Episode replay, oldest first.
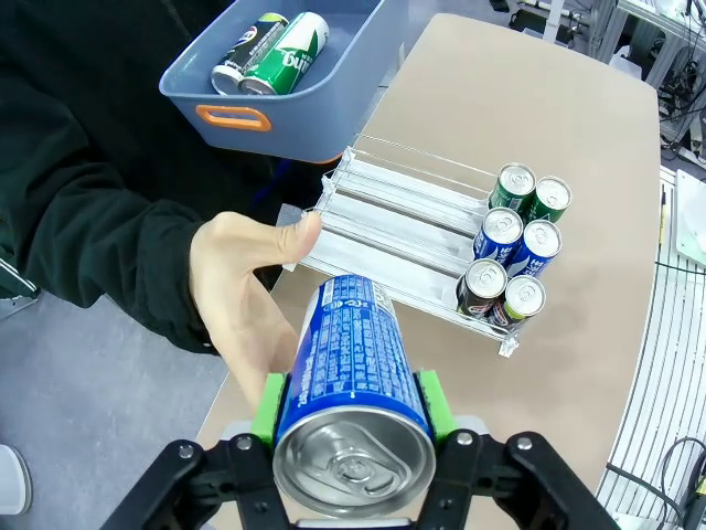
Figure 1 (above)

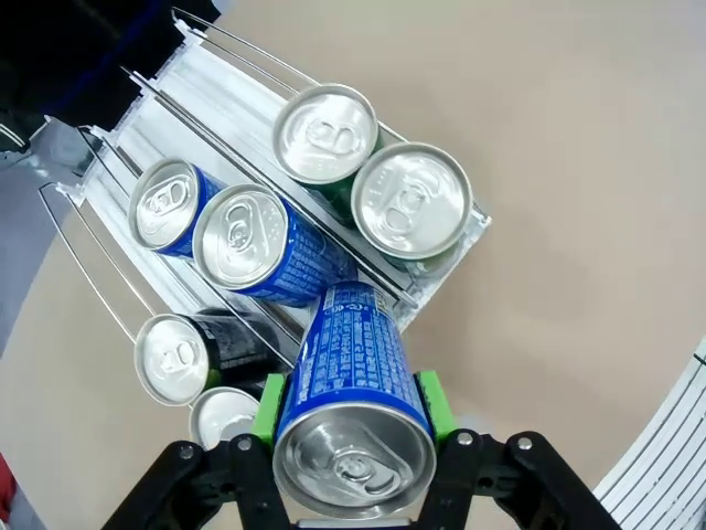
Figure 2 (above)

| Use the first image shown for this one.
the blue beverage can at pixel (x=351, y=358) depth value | 4.9 in |
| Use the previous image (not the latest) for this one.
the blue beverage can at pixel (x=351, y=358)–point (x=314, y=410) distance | 1.0 in |
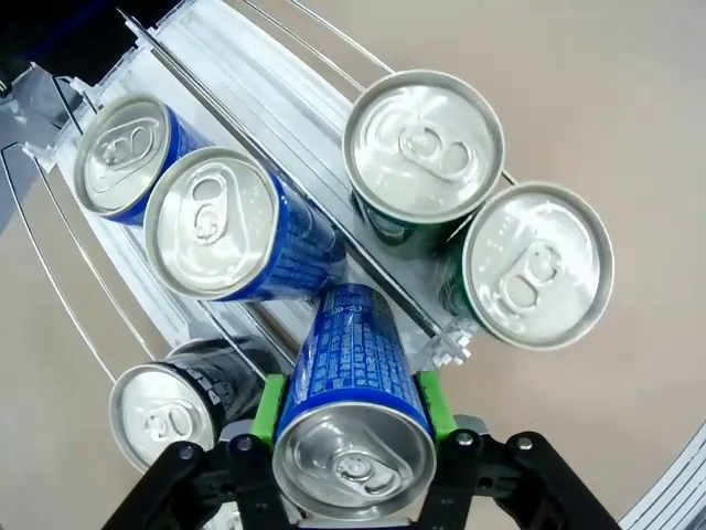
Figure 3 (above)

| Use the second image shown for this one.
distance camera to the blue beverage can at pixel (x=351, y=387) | 4.2 in |
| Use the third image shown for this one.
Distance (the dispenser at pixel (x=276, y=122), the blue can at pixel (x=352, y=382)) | 8.5 in |
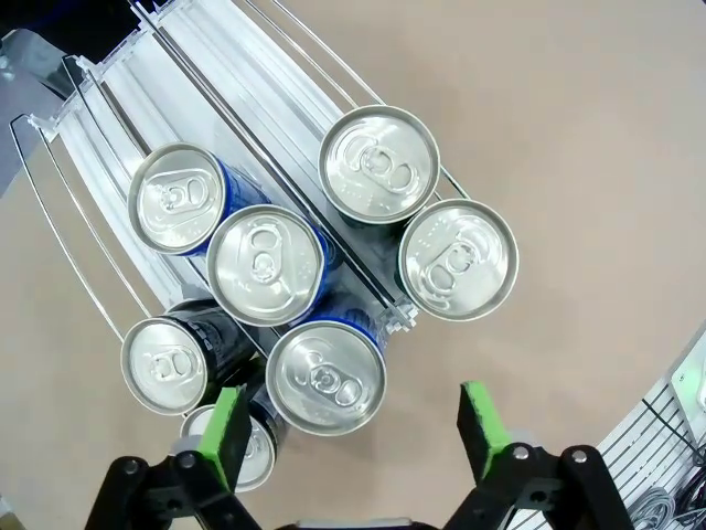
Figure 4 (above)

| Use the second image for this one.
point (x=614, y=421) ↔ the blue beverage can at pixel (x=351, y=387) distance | 11.1 in |
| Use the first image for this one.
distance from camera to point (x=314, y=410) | 4.0 in |
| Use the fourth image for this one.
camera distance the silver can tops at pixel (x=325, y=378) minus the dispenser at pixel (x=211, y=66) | -5.4 in |
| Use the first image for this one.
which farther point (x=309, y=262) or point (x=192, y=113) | point (x=309, y=262) |
